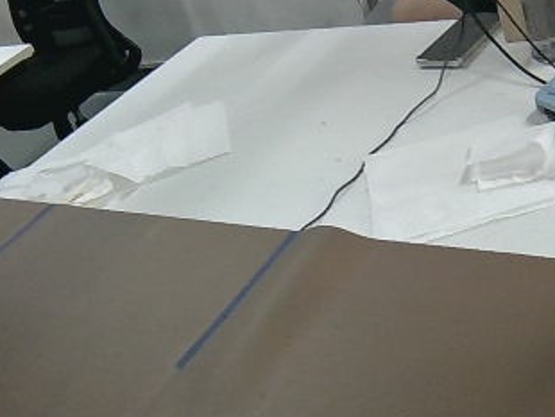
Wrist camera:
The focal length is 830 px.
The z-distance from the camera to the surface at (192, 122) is 141 centimetres.
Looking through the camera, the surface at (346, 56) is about 144 centimetres away.
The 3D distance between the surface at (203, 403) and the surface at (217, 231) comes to 25 centimetres.
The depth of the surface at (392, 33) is 145 centimetres.
